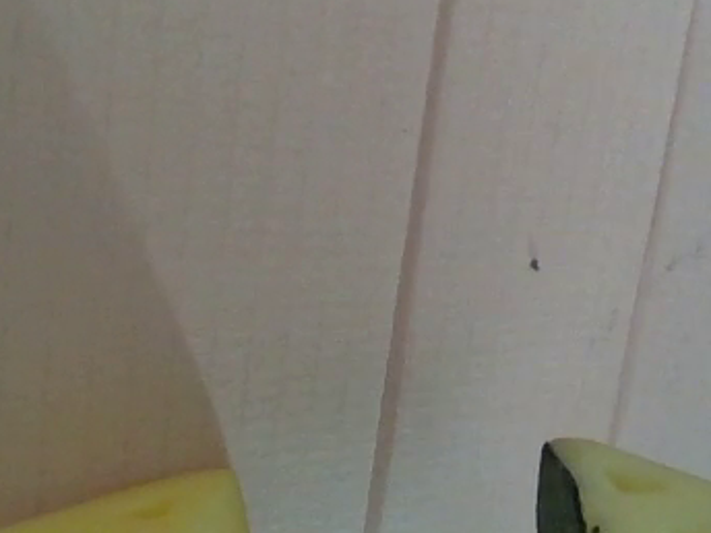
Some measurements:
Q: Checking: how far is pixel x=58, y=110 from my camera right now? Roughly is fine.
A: 77 millimeters
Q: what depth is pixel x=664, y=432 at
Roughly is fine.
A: 129 millimeters
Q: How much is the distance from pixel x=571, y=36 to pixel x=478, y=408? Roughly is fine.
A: 50 millimeters
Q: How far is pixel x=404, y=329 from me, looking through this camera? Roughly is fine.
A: 102 millimeters
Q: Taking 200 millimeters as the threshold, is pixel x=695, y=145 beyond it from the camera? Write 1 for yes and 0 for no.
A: 0
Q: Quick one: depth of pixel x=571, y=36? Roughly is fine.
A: 99 millimeters
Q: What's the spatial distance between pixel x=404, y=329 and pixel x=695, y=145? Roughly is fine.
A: 51 millimeters
